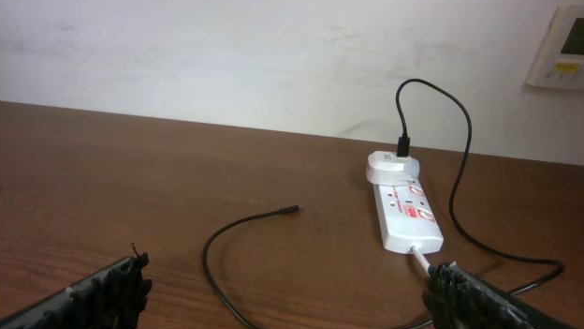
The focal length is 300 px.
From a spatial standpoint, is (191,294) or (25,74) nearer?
(191,294)

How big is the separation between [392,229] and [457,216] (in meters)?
0.13

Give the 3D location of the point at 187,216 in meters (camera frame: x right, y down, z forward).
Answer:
(-0.131, 0.065, 0.381)

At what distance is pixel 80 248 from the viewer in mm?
322

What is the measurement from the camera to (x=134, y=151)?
0.52m

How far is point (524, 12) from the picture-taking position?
1.568ft

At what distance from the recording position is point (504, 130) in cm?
56.8

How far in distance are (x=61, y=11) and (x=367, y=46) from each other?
586 millimetres

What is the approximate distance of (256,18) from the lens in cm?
53.6

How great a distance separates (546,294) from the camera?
30.6 cm

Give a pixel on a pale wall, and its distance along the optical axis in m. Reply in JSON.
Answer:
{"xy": [227, 52], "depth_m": 0.571}

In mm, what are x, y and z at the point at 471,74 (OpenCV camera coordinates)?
(315, -158, 531)

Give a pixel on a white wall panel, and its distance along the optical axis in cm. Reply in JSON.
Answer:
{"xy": [564, 47], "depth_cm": 48.2}

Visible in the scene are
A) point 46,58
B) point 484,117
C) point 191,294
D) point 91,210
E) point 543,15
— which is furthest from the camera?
point 46,58

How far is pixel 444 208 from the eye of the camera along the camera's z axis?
427 mm

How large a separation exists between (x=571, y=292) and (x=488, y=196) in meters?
0.17

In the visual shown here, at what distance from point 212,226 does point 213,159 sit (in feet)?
0.56

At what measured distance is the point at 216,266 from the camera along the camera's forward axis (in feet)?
1.03

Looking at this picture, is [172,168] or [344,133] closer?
[172,168]
